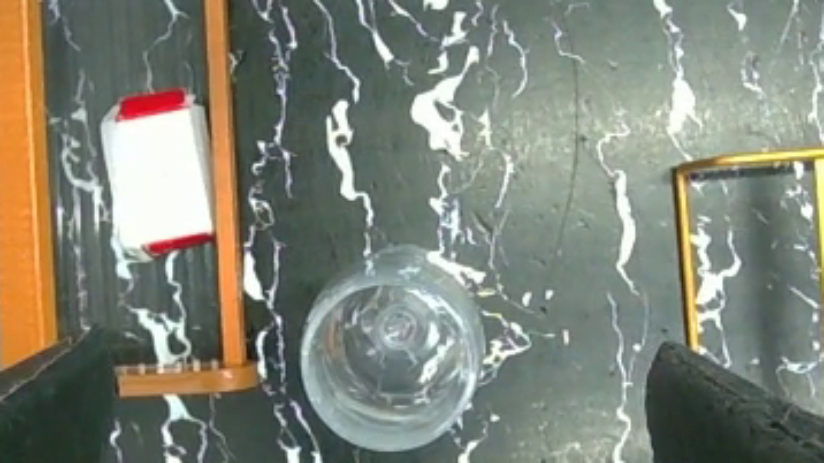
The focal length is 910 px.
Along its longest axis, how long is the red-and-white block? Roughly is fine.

Roughly 82 mm.

